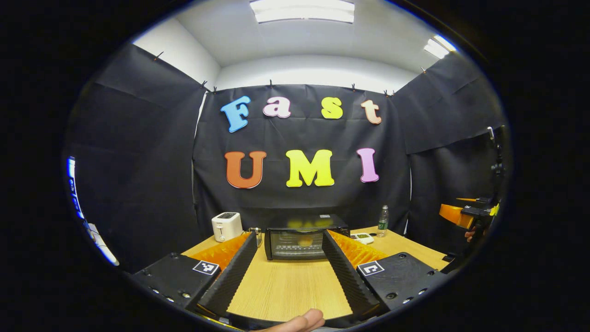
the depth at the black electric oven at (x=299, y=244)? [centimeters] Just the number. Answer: 50.3
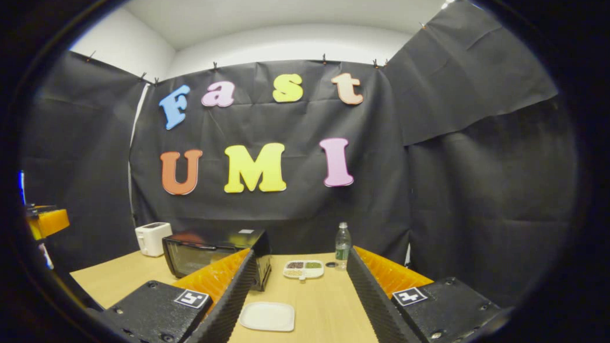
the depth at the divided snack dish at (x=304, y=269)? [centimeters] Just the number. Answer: 63.4
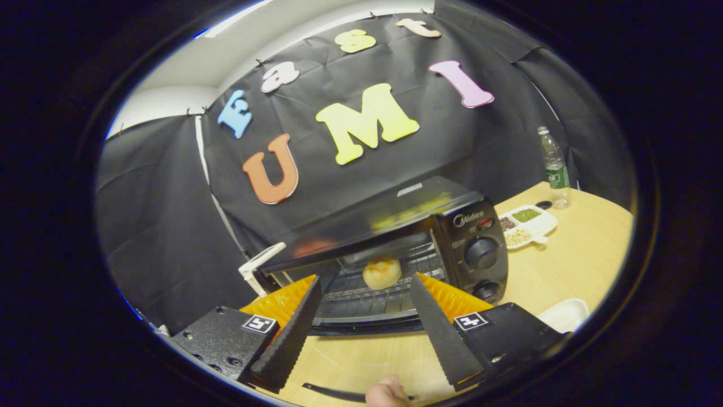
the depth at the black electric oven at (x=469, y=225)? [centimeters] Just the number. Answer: 15.5
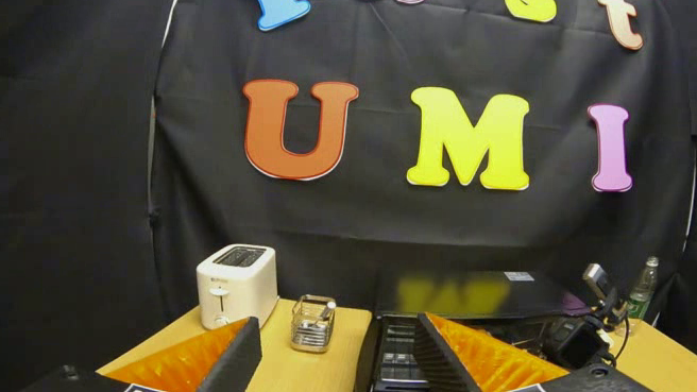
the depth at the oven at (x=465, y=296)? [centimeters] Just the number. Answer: 44.2
